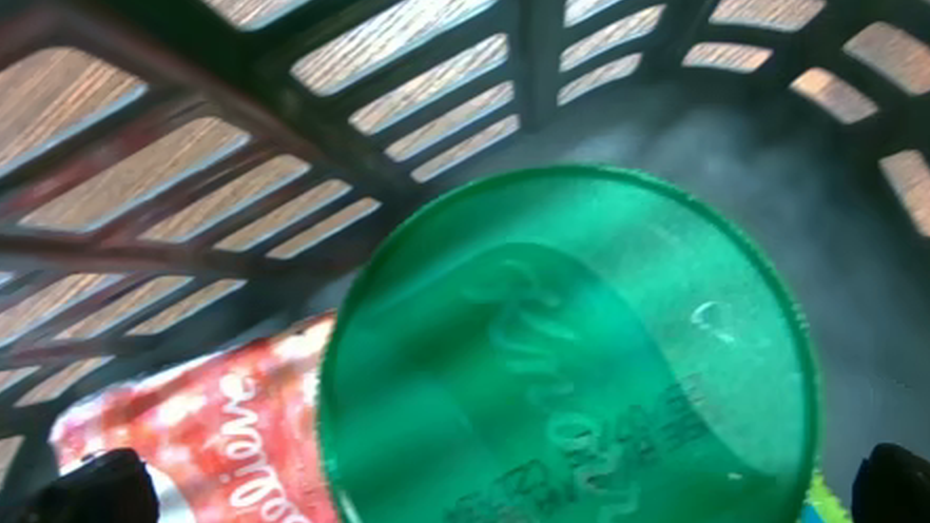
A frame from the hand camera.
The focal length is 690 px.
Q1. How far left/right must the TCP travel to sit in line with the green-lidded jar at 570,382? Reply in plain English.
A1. Best guess: 0.9 cm right.

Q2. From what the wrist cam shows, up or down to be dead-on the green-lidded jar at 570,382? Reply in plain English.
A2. Camera frame says up.

